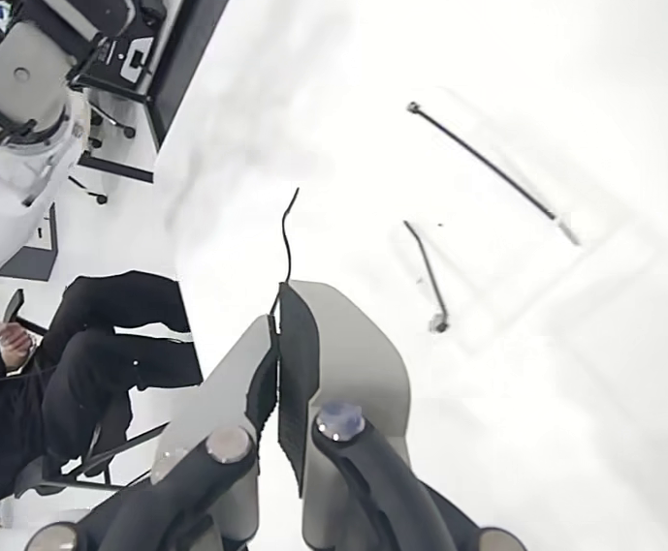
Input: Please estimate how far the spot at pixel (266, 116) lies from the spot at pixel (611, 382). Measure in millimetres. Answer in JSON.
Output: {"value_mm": 321}
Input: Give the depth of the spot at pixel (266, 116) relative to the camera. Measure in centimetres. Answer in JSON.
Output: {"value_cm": 39.9}
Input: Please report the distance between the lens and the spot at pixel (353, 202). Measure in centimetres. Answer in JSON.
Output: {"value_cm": 31.5}
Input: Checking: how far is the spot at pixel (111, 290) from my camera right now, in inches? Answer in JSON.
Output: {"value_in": 43.1}
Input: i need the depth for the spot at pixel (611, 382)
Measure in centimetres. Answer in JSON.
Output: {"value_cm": 19.8}
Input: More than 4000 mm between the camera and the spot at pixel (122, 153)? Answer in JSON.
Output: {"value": false}
